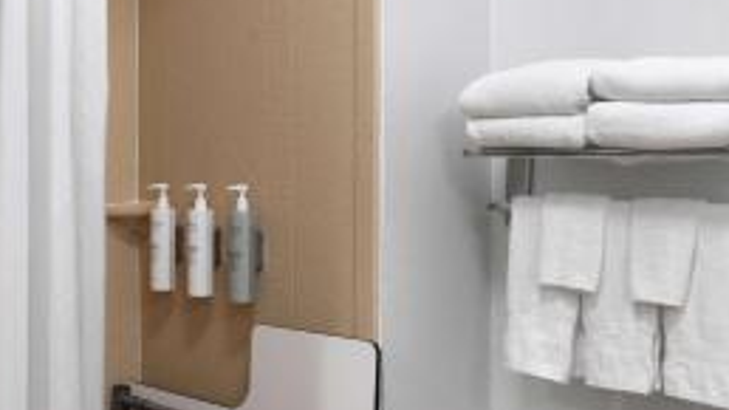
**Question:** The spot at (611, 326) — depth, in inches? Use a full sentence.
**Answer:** The spot at (611, 326) appears at a camera distance of 57.8 in.

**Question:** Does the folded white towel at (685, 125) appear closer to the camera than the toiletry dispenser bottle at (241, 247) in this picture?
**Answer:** yes

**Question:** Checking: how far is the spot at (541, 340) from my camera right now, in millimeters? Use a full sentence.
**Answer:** The z-distance from the camera to the spot at (541, 340) is 1530 mm.

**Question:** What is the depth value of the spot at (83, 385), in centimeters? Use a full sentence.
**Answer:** Measured from the camera, the spot at (83, 385) is 131.1 cm away.

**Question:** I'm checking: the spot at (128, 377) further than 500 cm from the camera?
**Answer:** no

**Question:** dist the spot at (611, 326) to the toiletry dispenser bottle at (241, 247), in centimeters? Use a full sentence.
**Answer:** Measured point to point, the spot at (611, 326) and the toiletry dispenser bottle at (241, 247) are 59.8 cm apart.

